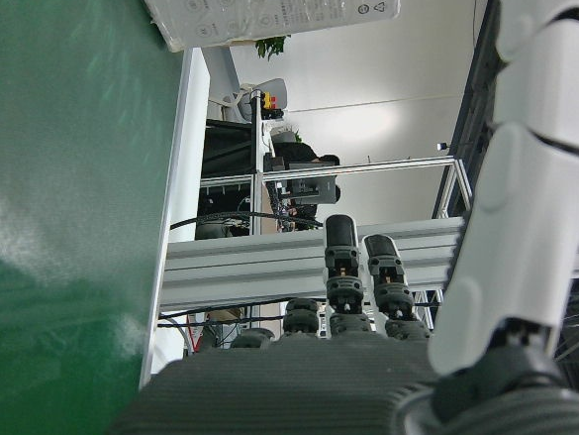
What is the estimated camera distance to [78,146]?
201 millimetres

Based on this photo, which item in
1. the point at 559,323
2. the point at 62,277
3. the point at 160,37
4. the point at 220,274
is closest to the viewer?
the point at 559,323

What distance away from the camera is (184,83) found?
14.51 inches

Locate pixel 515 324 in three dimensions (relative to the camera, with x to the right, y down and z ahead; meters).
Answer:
(0.034, 0.016, 0.068)

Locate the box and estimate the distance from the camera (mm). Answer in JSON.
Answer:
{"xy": [270, 3], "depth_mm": 306}

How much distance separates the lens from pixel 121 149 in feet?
0.796

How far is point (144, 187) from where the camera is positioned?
0.270 m

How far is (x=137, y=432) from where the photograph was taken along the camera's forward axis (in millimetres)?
74

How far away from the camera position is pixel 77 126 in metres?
0.202

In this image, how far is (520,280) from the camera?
0.068 meters

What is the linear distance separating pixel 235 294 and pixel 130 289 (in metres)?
0.186

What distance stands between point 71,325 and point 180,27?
0.218 m

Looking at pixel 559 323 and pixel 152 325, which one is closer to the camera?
pixel 559 323

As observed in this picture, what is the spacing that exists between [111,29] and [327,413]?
236mm

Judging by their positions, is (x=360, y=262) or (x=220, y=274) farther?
(x=220, y=274)

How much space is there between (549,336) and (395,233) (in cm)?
35.7

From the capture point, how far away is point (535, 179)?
0.069m

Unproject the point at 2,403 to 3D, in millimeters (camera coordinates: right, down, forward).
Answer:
(-86, 56, 140)
